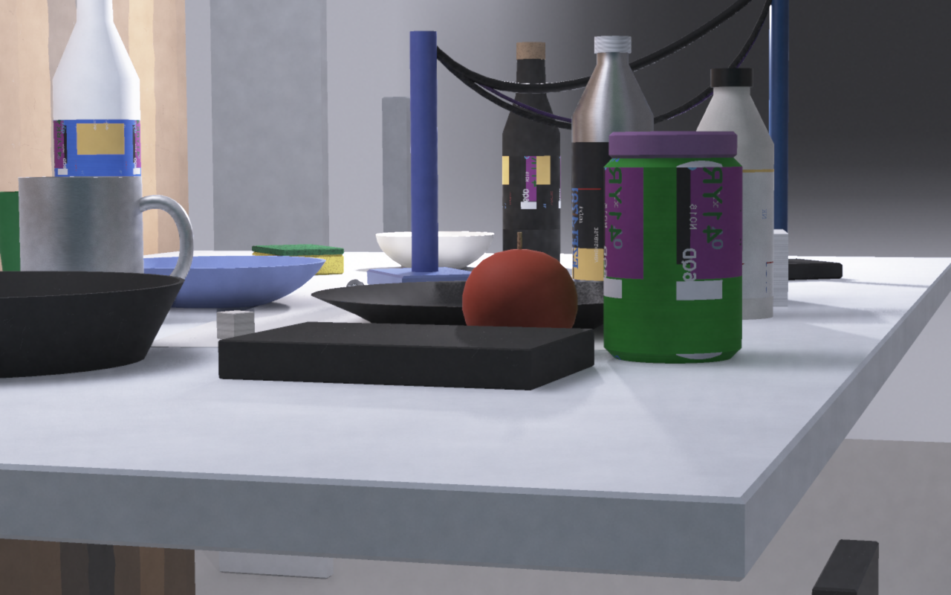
Q1. Say the depth of the bowl located at <236, 280>. Give it in metres. Format: JSON
A1. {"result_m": 1.45}

Q2. how far away is the jar located at <672, 247> from the camera in this shot
Give it in metres. Format: JSON
A2. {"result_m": 1.07}

Q3. Estimate the camera's range to point <540, 244>. Give it in metres. Format: JSON
A3. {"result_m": 1.96}

